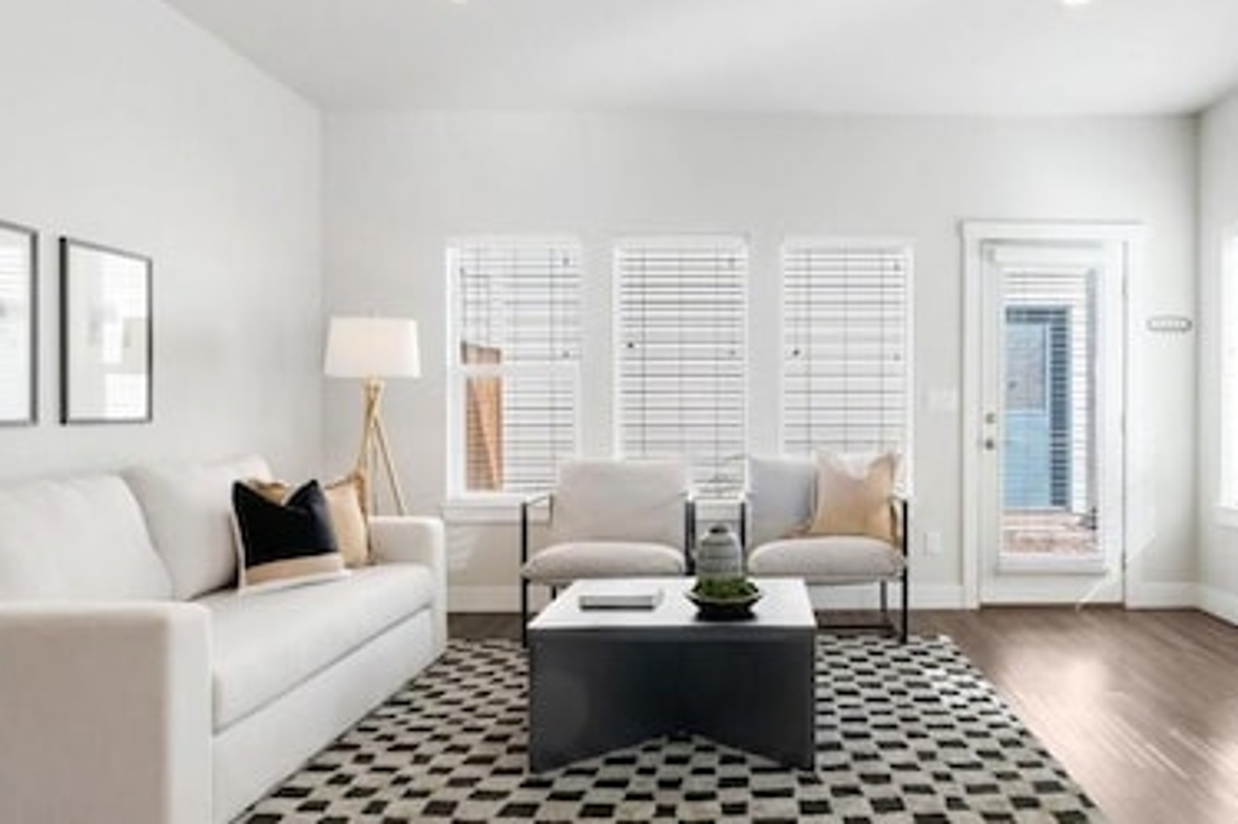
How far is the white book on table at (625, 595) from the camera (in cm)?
341.8
